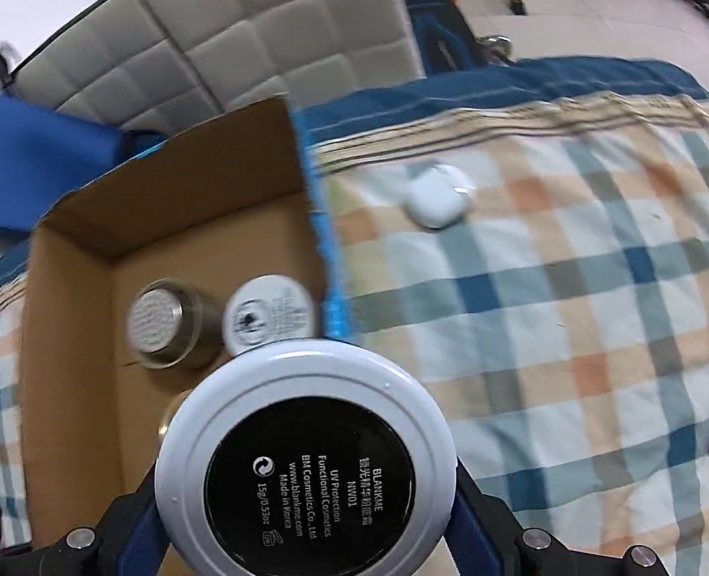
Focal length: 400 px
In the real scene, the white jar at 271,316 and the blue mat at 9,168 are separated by 707 mm, point to point.
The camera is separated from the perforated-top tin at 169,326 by 274 mm.
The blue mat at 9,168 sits 543 mm from the camera.
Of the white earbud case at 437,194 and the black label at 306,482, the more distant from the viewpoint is the white earbud case.
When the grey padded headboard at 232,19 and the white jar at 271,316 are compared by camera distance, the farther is the grey padded headboard.
